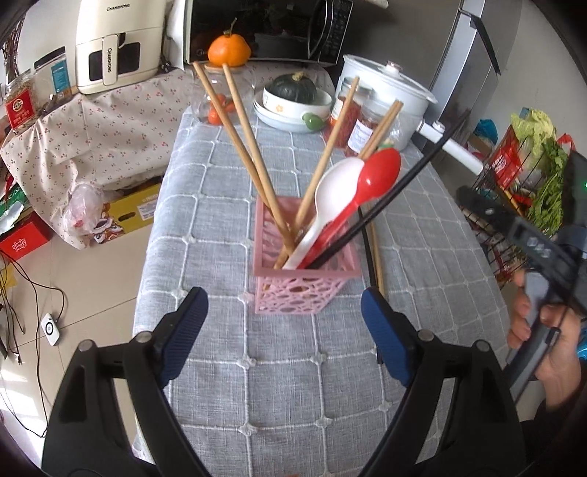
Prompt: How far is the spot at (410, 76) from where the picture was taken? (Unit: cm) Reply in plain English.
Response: Along the camera's viewing axis, the spot at (410, 76) is 51.2 centimeters out.

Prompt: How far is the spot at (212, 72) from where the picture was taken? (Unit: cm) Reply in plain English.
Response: Along the camera's viewing axis, the spot at (212, 72) is 33.6 centimeters out.

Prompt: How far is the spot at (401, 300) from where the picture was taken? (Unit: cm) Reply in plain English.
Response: Along the camera's viewing axis, the spot at (401, 300) is 25.4 centimeters out.

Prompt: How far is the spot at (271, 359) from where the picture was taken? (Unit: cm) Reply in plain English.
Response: Along the camera's viewing axis, the spot at (271, 359) is 19.4 centimeters out.

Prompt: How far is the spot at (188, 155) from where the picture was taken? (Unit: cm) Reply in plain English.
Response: Along the camera's viewing axis, the spot at (188, 155) is 34.5 centimeters out.

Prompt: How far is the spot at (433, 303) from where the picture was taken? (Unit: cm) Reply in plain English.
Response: Along the camera's viewing axis, the spot at (433, 303) is 25.7 centimeters out.

